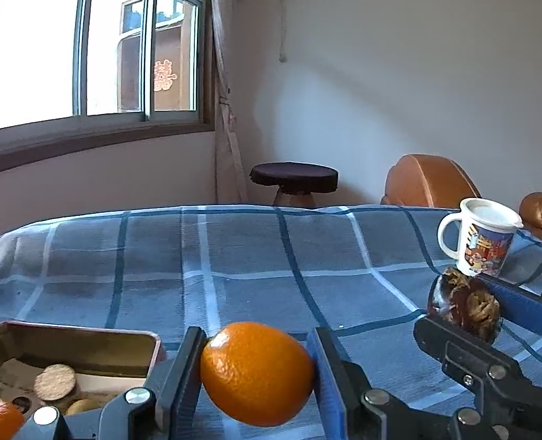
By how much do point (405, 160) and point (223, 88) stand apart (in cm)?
144.7

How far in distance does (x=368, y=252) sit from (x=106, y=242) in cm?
33.8

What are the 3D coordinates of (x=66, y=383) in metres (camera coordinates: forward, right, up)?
(0.154, -0.132, -0.103)

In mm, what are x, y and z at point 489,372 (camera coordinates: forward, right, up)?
(82, 78, -50)

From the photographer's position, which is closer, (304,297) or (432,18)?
(304,297)

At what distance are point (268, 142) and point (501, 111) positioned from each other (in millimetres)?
1997

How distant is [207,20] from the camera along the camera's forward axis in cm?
203.9

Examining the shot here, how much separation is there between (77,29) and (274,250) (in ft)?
4.813

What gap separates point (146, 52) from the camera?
1572 mm

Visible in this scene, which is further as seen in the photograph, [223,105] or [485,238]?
[223,105]

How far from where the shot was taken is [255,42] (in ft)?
7.788

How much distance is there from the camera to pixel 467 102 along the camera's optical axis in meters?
2.033

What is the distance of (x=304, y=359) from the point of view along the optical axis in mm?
97

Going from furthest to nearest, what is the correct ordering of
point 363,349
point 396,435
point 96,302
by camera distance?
point 96,302, point 363,349, point 396,435

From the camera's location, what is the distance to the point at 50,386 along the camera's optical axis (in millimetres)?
149

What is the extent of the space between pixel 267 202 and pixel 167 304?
2.241 m

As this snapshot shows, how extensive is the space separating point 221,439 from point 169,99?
2.182 m

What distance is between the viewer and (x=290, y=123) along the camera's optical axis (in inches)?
99.14

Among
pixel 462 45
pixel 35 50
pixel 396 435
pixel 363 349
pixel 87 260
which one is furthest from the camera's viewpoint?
pixel 462 45

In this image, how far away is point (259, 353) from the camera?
9.2 cm

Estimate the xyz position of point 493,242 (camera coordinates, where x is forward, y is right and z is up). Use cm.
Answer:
(34.8, 29.7, -2.1)

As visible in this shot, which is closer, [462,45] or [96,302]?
[96,302]

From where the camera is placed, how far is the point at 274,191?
97.75 inches
